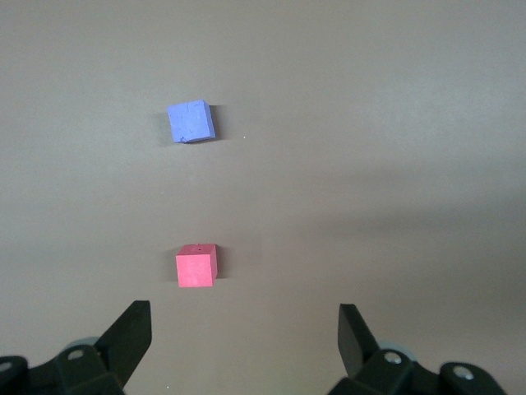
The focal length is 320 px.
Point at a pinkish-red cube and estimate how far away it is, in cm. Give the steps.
Location: (196, 259)
Opposite edges: (196, 244), (196, 286)
Size in the image = 286 - 244 = 42 px
Real size ≈ 7.5 cm
Depth = focal length × real size / size in the image = 320 × 7.5 / 42 = 57.1 cm
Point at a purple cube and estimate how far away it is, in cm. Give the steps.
Location: (191, 118)
Opposite edges: (171, 125), (211, 118)
Size in the image = √((211 - 171)² + (125 - 118)²) = 41 px
Real size ≈ 6.6 cm
Depth = focal length × real size / size in the image = 320 × 6.6 / 41 = 51.5 cm
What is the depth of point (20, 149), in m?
0.57
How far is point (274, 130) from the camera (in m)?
0.57
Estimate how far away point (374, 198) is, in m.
0.59
